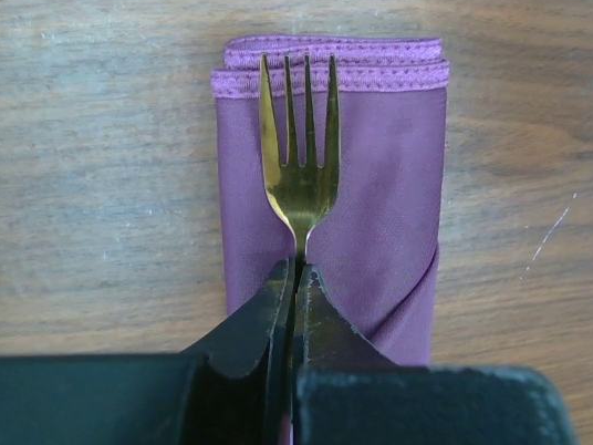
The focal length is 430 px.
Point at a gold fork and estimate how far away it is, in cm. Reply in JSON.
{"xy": [301, 192], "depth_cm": 13.7}
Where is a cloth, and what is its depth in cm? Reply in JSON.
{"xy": [373, 248], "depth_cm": 15.8}
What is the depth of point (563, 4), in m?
0.162
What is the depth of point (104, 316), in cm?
17.0
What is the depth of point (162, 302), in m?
0.172
